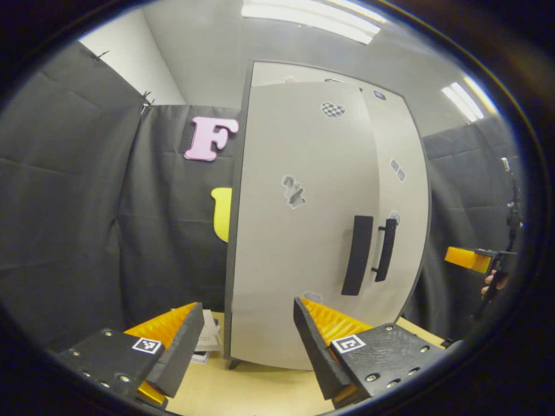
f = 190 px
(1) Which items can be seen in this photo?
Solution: A pale cabinet with dark handles and stickers, a pink letter, a yellow shape, dark curtains, ceiling lights and gripper fingers with orange parts are in view.
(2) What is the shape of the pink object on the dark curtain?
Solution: It is shaped like the capital letter F.
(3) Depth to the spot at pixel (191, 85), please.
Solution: About 194.8 centimeters.
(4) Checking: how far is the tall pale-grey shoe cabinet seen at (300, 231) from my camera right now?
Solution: About 34.7 centimeters.
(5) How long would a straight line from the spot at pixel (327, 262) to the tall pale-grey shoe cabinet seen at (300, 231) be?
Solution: About 9.0 centimeters.
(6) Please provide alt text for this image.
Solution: Fisheye view from a gripper facing a pale cabinet with dark handles in a space lined with dark curtains.
